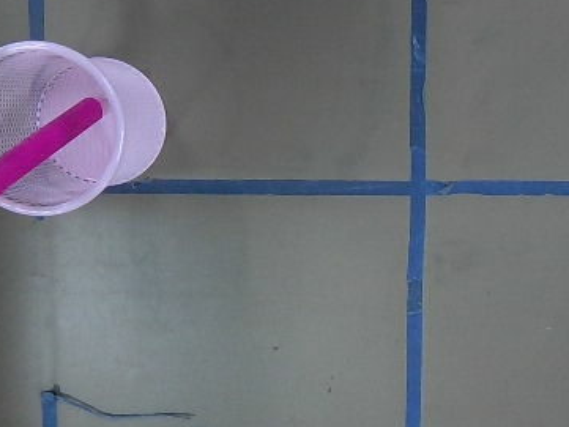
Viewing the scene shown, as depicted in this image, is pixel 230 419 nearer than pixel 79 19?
No

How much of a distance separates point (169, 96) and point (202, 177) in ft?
0.184

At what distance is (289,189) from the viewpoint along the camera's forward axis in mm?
486

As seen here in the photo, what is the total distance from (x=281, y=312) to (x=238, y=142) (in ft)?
0.385

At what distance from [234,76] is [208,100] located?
2.3 centimetres

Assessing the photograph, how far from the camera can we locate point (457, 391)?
0.496 metres

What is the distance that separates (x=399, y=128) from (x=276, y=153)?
0.082 metres

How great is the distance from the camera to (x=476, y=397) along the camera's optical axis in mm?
495

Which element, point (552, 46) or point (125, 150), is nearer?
point (125, 150)

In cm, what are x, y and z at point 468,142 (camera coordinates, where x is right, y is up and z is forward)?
(12.0, 4.6, 46.9)

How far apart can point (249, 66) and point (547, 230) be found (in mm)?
224

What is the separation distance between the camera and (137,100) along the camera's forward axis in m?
0.434

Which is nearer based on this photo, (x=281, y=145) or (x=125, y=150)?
(x=125, y=150)

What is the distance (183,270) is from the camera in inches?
19.73

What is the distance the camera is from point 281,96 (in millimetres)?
476

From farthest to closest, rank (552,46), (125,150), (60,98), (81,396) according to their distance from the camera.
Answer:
(81,396)
(60,98)
(552,46)
(125,150)

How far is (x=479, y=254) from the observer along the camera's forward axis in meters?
0.480

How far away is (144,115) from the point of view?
1.437ft

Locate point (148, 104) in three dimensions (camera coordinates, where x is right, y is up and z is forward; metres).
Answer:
(-0.081, 0.066, 0.454)

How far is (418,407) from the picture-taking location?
0.501 metres

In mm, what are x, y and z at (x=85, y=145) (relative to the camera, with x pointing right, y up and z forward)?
(-127, 44, 490)

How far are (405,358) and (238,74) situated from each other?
0.720 ft

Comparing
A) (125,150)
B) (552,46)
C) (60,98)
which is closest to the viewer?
(125,150)
